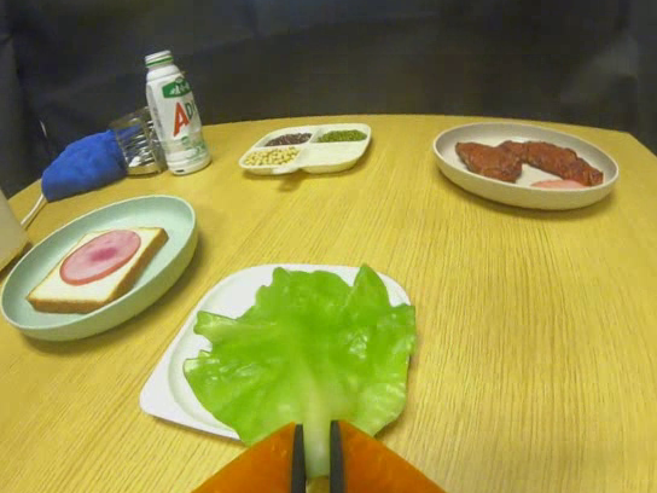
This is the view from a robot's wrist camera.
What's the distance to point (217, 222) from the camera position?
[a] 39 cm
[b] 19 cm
[a]

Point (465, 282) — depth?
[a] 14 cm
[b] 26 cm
[b]

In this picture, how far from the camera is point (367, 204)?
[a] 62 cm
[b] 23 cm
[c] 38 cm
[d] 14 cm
[c]

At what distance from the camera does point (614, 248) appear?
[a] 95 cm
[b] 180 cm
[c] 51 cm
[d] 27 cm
[d]

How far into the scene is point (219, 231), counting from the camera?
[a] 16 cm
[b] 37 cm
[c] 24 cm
[b]

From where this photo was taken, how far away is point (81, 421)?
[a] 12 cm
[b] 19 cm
[b]

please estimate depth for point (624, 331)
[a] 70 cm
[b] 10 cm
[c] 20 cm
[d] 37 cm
[c]

